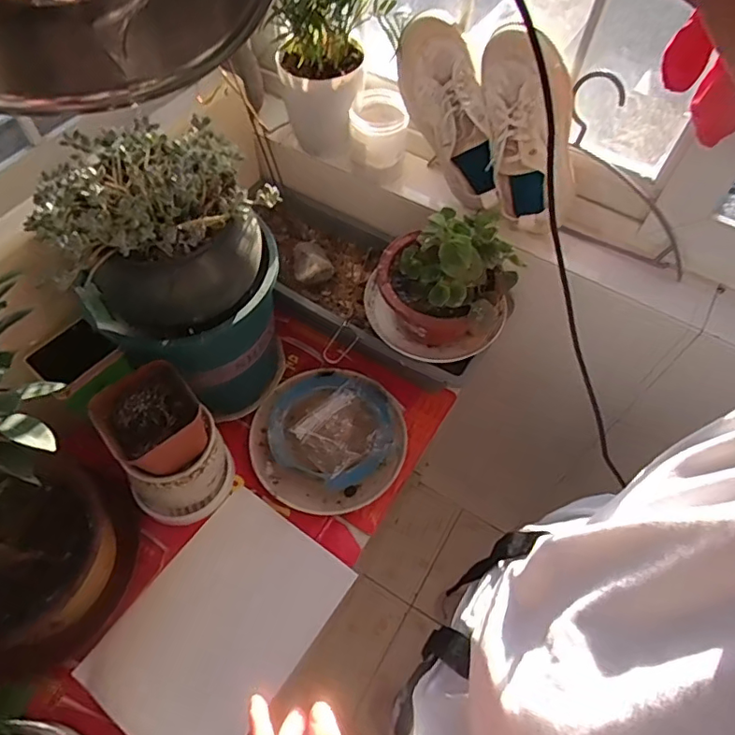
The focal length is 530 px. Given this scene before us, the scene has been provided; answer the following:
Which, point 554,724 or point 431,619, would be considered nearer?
point 554,724

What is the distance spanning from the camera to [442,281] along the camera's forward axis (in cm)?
61.8

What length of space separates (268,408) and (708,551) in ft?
2.110

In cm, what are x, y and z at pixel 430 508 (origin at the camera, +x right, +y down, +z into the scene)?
(18.7, 41.7, 158.0)

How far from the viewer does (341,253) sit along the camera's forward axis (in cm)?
88.8

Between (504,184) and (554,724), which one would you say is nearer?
(554,724)

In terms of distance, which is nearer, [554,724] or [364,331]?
[554,724]

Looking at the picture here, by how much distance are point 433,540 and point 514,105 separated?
120.3cm

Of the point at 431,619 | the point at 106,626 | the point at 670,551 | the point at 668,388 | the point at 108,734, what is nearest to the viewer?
the point at 670,551

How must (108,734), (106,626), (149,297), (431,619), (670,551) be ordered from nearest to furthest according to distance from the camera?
(670,551)
(149,297)
(108,734)
(106,626)
(431,619)

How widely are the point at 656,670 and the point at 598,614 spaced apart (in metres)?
0.048

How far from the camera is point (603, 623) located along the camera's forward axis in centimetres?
27.5

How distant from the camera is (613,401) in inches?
32.67

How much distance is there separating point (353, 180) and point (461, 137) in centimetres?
19.8

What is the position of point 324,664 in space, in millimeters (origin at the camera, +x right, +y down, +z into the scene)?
(-106, 722, 1296)

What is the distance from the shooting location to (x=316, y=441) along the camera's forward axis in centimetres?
76.8

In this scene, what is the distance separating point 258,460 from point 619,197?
623 millimetres

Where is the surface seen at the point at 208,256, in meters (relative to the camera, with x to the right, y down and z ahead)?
(-0.163, -0.113, 0.544)

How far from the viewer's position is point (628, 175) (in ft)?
2.342

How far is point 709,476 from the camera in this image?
0.897ft

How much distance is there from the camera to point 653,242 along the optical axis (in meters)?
0.736

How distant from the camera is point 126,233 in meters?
0.486

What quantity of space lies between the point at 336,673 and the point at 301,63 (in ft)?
4.220
